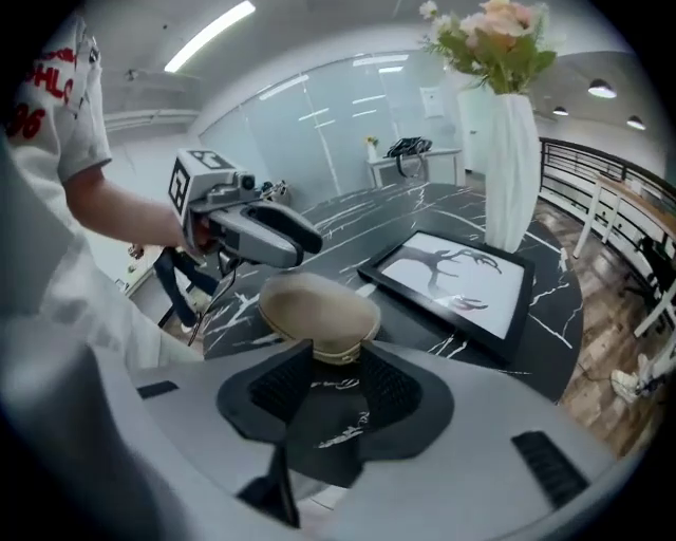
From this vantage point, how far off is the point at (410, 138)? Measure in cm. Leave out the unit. 137.7
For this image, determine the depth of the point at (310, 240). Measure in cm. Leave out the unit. 18.7
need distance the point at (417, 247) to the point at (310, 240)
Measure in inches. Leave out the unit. 6.5
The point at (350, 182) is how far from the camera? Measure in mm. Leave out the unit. 2452
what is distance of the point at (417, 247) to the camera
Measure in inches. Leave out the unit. 9.2
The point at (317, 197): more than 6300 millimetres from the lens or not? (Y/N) N
